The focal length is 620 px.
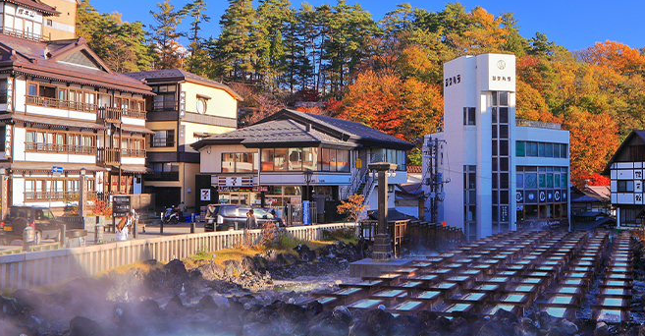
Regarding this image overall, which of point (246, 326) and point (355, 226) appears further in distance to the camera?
point (355, 226)

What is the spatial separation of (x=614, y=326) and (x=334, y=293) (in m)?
7.76

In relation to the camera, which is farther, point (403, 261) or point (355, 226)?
point (355, 226)

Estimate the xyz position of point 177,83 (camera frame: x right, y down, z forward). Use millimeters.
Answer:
(-10133, -5990, 44347)

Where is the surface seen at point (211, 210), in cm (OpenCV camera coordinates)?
(-491, 189, 2828)

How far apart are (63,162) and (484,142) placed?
26.9m

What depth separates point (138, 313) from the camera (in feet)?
54.2

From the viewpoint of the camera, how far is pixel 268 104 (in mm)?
56702

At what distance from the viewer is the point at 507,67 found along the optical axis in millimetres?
42876

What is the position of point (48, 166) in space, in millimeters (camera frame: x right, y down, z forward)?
(-15069, -114, 35766)

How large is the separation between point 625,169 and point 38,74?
46207mm

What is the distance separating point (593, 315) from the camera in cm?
1552

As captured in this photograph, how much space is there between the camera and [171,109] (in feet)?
147

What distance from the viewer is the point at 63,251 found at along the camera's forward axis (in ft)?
56.5

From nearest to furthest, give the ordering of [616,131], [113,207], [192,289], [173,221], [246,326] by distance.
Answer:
[246,326] < [192,289] < [113,207] < [173,221] < [616,131]

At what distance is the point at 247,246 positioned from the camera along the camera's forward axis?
24722 mm

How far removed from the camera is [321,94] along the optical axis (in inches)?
2510

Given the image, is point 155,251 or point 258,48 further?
point 258,48

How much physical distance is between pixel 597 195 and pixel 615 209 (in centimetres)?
269

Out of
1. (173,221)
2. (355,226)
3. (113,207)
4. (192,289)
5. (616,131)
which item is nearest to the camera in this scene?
(192,289)

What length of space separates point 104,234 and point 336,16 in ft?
137

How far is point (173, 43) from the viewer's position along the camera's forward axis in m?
66.5

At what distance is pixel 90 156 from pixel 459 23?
39.2m
